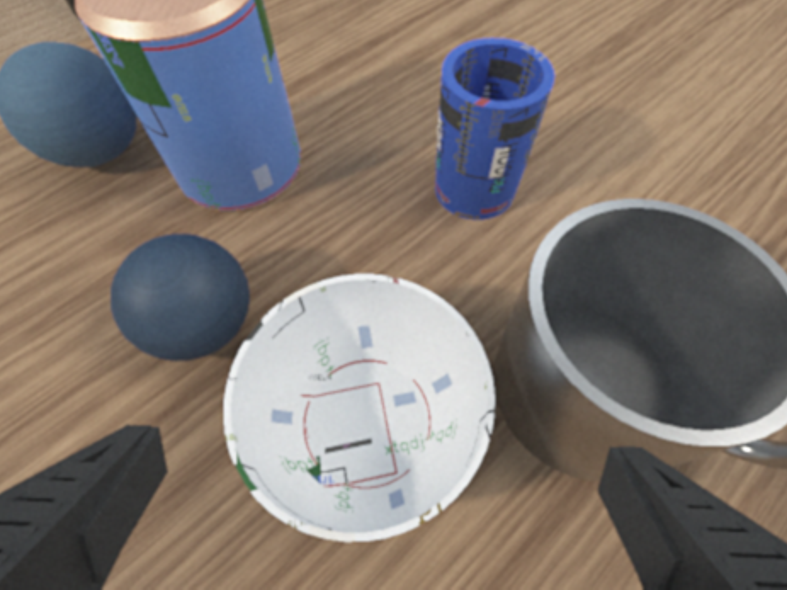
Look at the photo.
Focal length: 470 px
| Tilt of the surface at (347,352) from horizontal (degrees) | 51 |
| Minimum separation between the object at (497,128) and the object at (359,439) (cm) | 8 |
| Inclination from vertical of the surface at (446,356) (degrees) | 24 |
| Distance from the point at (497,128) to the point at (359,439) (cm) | 15 |
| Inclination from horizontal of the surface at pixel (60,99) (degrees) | 50 |
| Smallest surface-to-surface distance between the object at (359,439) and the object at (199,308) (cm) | 2 |
